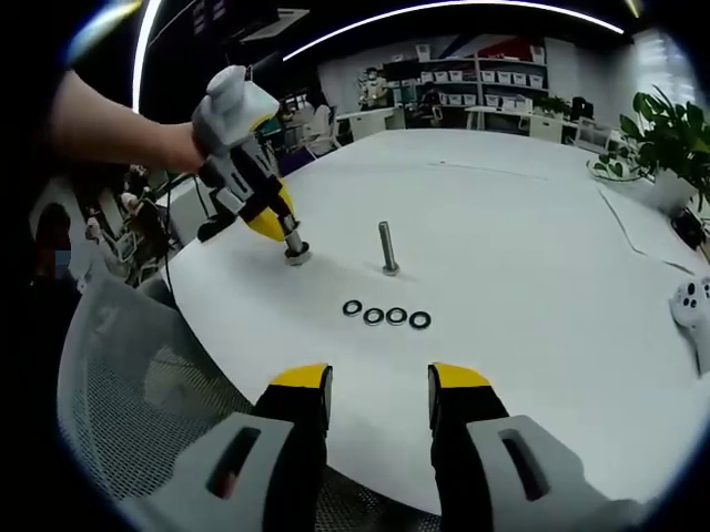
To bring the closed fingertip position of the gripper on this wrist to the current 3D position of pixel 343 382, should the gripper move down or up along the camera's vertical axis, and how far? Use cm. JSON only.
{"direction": "down", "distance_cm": 3.7}

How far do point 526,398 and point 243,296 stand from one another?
0.320 metres

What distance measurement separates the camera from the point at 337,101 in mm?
4516

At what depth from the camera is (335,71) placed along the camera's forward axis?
13.520 feet

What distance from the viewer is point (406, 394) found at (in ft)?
0.495

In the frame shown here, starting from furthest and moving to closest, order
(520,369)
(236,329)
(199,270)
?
(199,270) → (236,329) → (520,369)

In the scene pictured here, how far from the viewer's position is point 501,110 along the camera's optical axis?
6.799 feet

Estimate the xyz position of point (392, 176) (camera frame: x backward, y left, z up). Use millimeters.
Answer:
(-488, -50, 193)

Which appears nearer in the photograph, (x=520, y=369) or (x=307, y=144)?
(x=520, y=369)

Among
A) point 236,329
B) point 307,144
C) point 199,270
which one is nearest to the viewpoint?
point 236,329

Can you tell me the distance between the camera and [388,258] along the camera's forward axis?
0.243 metres

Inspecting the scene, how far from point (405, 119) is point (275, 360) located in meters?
4.526

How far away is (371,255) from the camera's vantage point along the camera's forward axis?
28.5cm

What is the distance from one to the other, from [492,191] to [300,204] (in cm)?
37.9

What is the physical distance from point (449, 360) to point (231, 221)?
0.541 metres

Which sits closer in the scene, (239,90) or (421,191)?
(239,90)

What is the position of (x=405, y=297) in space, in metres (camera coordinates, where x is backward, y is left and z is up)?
(-0.223, -0.035, -0.032)

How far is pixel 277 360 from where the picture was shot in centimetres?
19.1

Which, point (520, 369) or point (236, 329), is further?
point (236, 329)

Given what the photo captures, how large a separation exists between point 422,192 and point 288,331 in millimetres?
321

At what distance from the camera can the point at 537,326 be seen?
0.534 ft

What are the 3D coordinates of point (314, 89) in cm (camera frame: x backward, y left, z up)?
(-427.3, 129.5, 413.5)

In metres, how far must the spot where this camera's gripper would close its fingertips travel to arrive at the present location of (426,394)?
0.052

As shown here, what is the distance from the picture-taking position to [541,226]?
0.866 feet

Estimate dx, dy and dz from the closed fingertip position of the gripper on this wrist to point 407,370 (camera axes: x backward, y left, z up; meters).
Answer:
(-0.038, -0.018, -0.026)

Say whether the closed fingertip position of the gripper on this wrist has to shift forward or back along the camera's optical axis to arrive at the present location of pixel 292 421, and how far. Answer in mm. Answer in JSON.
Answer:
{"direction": "back", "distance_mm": 63}

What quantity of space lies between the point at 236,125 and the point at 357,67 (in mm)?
5762
